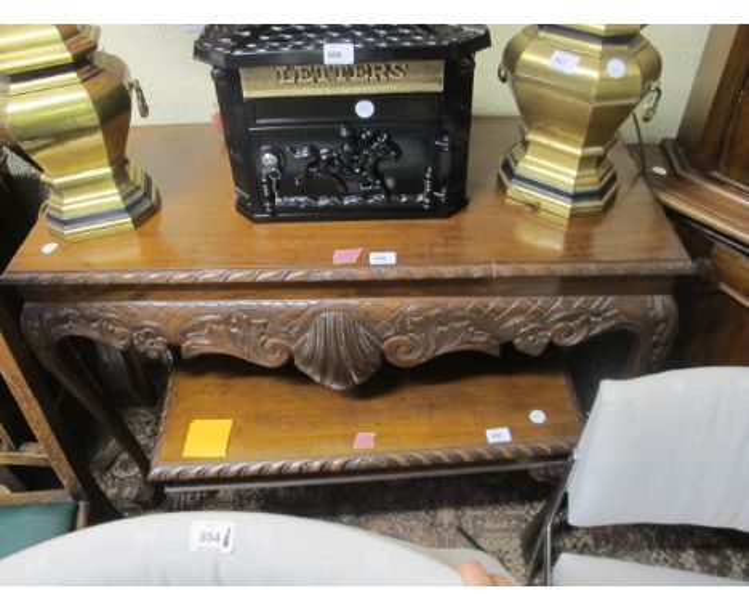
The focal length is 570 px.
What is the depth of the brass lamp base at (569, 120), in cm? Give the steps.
Endpoints: (568, 23), (567, 217)
Physical size: about 29.4 cm
Apparent size = sqrt((568 - 567)^2 + (217 - 23)^2) = 194 px
Distance from the camera = focal length * physical size / apparent size = 570 * 29.4 / 194 = 86.4 cm
